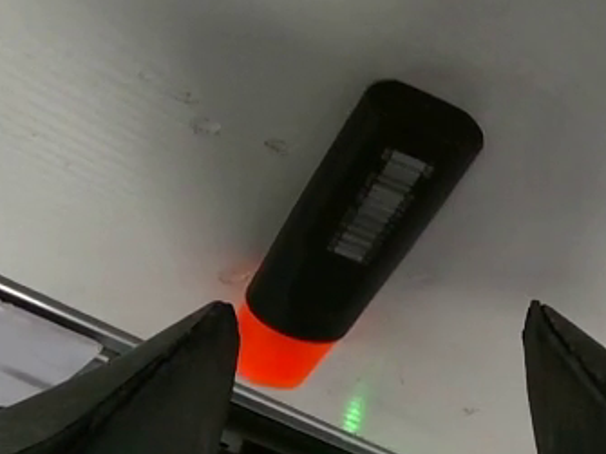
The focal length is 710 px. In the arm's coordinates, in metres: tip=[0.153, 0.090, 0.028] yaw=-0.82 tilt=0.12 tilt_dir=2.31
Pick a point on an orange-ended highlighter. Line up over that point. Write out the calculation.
Orange-ended highlighter: at (353, 236)
Going straight down, the gripper lands at: (385, 285)
Offset right in the picture: about -0.006 m
Offset up in the picture: about 0.016 m
Picture right, in the arm's axes = (cos(yaw), sin(yaw)) = (cos(-0.82), sin(-0.82)) = (0.682, -0.731)
Picture up, in the arm's axes = (-sin(yaw), cos(yaw)) = (0.731, 0.682)
Move = offset right * picture right + offset up * picture up = -0.006 * (0.682, -0.731) + 0.016 * (0.731, 0.682) = (0.008, 0.015) m
Target = tip + move = (0.153, 0.090) + (0.008, 0.015) = (0.161, 0.105) m
Distance to move = sqrt(0.008^2 + 0.015^2) = 0.017 m
Already lined up (within 0.02 m)? 0.017 < 0.02, so yes
